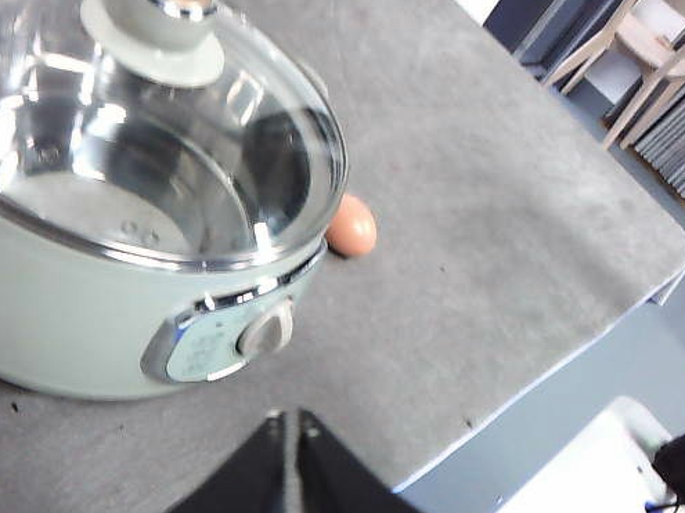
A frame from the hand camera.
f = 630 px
Lateral offset, tool tip to the lid, in cm?
Answer: The arm's lateral step to align the jaws with the lid is 14.5 centimetres left.
In tool terms, how much left/right and up/down until the tool tip points at the pot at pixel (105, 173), in cm?
Answer: Aligning the claw with the pot in the gripper's own frame takes 13.3 centimetres left and 0.4 centimetres up.
Looking at the image, is the brown egg situated on the gripper's left or right?
Answer: To bring the tool in line with the brown egg, nudge it right.
Given the wrist camera frame, should the end effector be moved up or down to point directly at the lid?
Answer: In this camera frame, the fingers aim at the lid once they move up.
Is the knob at pixel (269, 333) sitting left or right of the fingertips?
Answer: Aligning the TCP with the knob at pixel (269, 333) requires a shift to the left.
Looking down the gripper's axis, how far ahead of the tips is the brown egg, in cm?
Answer: In the gripper's forward direction, the gap from the tips to the brown egg measures 39.8 centimetres.
